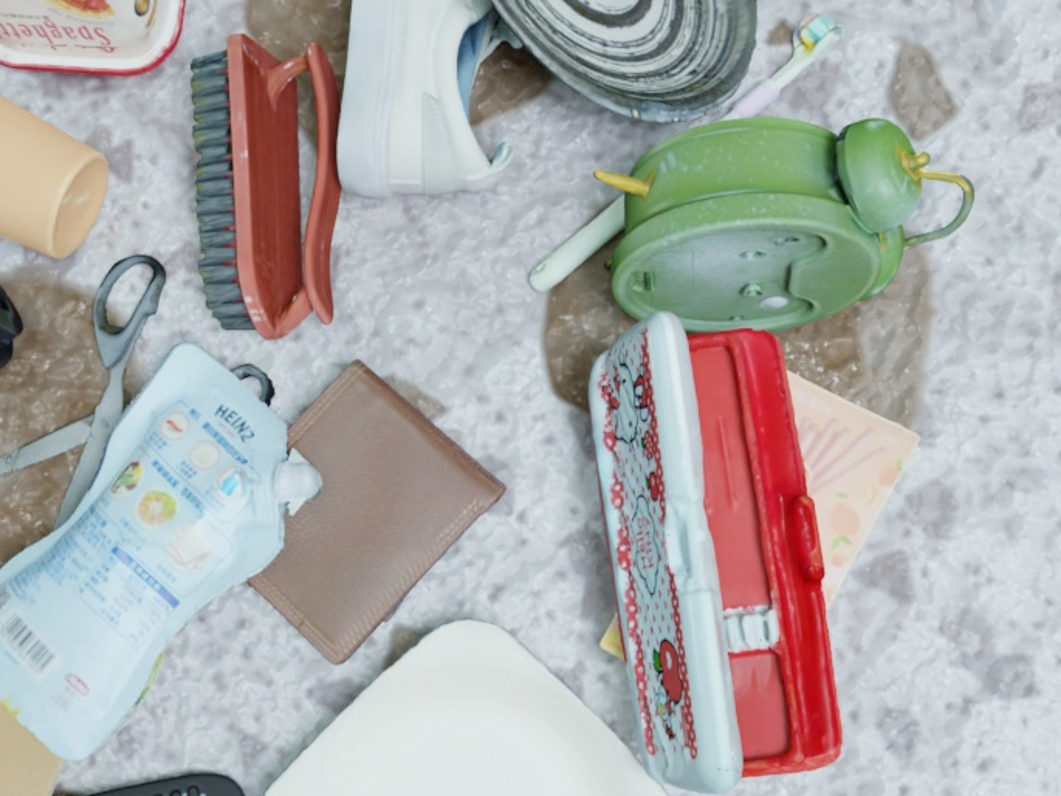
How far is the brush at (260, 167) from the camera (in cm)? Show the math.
Opposite edges: (262, 47), (268, 338)
Physical size across the view ~ 14.5 cm
Apparent size = sqrt((268 - 262)**2 + (338 - 47)**2) = 291 px
Focal length ~ 1420 px
Depth = focal length * physical size / apparent size = 1420 * 14.5 / 291 = 70.8 cm
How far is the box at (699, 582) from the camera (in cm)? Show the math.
Opposite edges: (663, 312), (730, 789)
Physical size across the view ~ 20.6 cm
Apparent size = sqrt((730 - 663)**2 + (789 - 312)**2) = 482 px
Depth = focal length * physical size / apparent size = 1420 * 20.6 / 482 = 60.7 cm
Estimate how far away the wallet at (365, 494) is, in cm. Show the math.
Opposite edges: (431, 422), (265, 600)
Physical size across the view ~ 12.0 cm
Apparent size = sqrt((431 - 265)**2 + (600 - 422)**2) = 243 px
Depth = focal length * physical size / apparent size = 1420 * 12.0 / 243 = 70.1 cm
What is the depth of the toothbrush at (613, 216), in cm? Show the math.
Opposite edges: (537, 290), (833, 22)
Physical size across the view ~ 19.5 cm
Apparent size = sqrt((833 - 537)**2 + (290 - 22)**2) = 399 px
Depth = focal length * physical size / apparent size = 1420 * 19.5 / 399 = 69.4 cm
